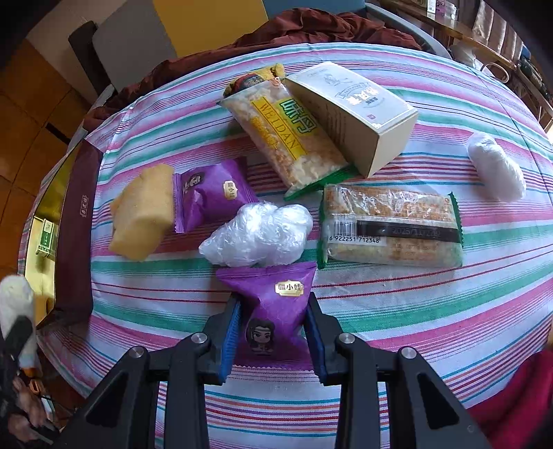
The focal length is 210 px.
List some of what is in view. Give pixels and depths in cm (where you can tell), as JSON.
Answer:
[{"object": "purple snack packet", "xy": [273, 307], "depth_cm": 9.8}, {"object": "crumpled clear plastic bag", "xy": [258, 235]}, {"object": "striped bedsheet", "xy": [432, 311], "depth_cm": 10.9}]

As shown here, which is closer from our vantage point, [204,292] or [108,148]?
[204,292]

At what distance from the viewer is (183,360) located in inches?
2.49

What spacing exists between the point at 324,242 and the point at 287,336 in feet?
0.198

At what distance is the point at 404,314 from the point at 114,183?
0.338 m

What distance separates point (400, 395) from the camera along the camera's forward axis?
0.159 feet

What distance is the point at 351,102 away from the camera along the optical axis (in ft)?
0.376

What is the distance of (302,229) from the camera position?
12.0cm

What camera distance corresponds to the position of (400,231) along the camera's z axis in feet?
0.369

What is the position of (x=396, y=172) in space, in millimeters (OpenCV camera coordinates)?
(101, -55, 145)

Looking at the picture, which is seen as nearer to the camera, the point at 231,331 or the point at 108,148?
the point at 231,331

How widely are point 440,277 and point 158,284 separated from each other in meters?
0.221

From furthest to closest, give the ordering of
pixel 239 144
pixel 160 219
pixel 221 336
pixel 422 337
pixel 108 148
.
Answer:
pixel 108 148
pixel 239 144
pixel 160 219
pixel 422 337
pixel 221 336

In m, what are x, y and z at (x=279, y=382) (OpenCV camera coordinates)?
(0.005, 0.094, 0.118)

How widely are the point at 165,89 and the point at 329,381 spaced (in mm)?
441

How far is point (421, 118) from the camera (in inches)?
6.05

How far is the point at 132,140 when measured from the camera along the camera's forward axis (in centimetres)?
23.9

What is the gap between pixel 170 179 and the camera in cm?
15.4
